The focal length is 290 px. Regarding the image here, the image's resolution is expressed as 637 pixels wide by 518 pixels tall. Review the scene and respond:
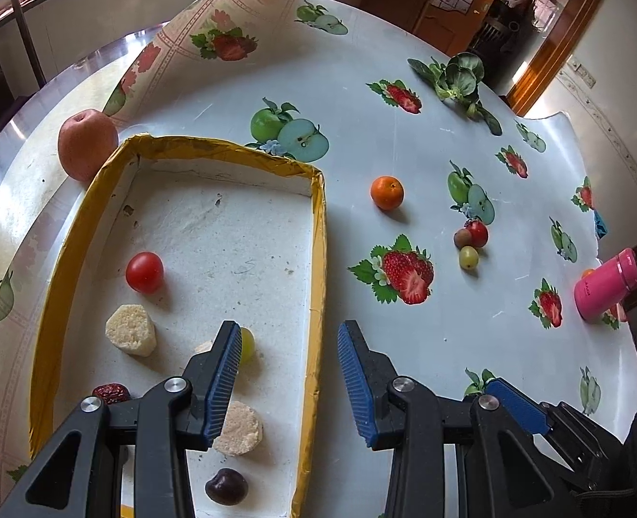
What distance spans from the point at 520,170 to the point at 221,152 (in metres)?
0.501

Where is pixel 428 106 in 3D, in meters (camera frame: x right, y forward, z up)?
(0.177, 0.390, 0.232)

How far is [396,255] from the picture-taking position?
28.9 centimetres

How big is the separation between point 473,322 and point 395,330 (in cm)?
10.1

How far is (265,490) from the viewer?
0.162 meters

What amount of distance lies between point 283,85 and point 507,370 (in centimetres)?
42.8

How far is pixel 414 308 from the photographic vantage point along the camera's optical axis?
0.878ft

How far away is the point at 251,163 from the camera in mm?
254

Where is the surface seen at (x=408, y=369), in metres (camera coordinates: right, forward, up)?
(0.081, 0.238, -0.096)

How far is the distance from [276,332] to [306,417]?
2.80 inches

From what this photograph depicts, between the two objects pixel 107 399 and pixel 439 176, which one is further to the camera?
pixel 439 176

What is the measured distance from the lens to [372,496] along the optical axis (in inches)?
6.97

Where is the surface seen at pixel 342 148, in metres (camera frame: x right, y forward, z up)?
(0.030, 0.321, 0.127)

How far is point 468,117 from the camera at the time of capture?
429 millimetres

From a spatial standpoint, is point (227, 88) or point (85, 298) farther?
point (227, 88)

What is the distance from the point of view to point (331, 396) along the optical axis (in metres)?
0.212

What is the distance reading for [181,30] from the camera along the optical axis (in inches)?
10.39

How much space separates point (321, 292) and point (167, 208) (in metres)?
0.157

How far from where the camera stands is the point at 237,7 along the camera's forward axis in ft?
0.997

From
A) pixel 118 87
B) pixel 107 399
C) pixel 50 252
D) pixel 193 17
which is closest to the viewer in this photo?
pixel 107 399

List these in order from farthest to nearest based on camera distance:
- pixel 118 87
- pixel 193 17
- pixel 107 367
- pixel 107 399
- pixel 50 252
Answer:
pixel 193 17 → pixel 118 87 → pixel 50 252 → pixel 107 367 → pixel 107 399

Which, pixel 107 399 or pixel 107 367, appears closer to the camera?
pixel 107 399

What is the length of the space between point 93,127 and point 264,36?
0.278m
